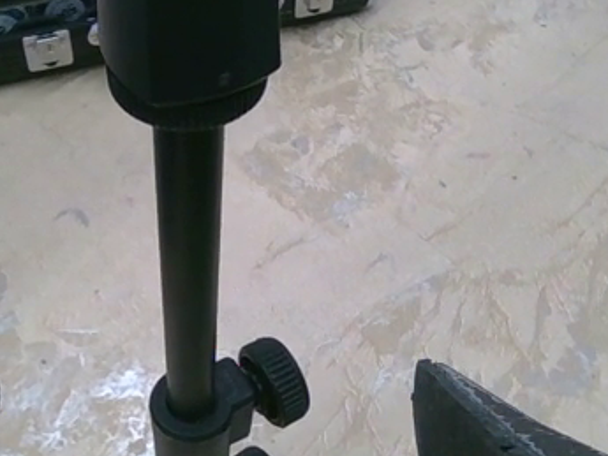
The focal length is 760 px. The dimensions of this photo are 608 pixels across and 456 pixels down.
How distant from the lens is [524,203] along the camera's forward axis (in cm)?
45.1

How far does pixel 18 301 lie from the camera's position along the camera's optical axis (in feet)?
1.213

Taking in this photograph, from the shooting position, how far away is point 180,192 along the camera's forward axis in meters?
0.111

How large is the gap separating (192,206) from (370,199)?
331 mm

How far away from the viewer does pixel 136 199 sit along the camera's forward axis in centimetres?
42.2

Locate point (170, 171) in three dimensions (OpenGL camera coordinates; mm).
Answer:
(-20, 8, -109)

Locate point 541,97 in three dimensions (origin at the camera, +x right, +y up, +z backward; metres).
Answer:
(0.156, 0.086, -0.517)

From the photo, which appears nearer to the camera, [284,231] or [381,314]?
[381,314]

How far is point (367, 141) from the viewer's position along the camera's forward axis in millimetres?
471

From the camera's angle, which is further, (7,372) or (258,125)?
(258,125)

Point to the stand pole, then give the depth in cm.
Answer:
(191, 252), 12.2 cm

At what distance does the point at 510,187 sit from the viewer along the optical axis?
0.459 m

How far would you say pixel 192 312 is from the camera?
5.33 inches

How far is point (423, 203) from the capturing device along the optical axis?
0.443 metres

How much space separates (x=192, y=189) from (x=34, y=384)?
0.876ft

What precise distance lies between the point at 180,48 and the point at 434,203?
1.215 ft

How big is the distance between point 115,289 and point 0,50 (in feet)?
0.581

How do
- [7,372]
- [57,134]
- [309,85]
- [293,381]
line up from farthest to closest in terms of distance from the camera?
[309,85] → [57,134] → [7,372] → [293,381]
